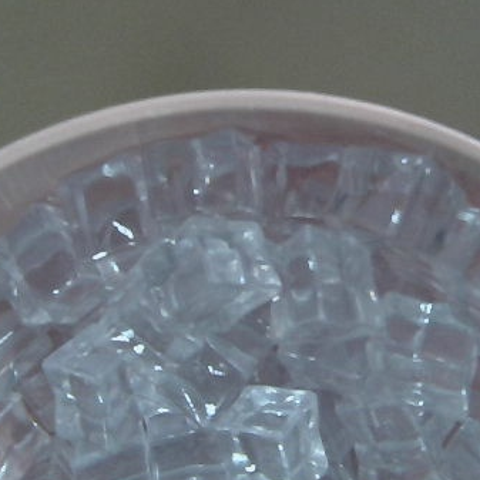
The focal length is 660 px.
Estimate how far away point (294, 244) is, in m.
0.162
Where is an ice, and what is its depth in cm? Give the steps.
Location: (278, 460)
Opposite edges: (233, 448), (318, 434)
Span in pixels = sqrt((318 - 233)^2 + (448 - 434)^2) = 86 px
Physical span: about 2.2 cm
Depth = focal length * physical span / span in pixels = 660 * 2.2 / 86 = 16.9 cm
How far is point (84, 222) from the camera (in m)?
0.163
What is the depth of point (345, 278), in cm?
16.3
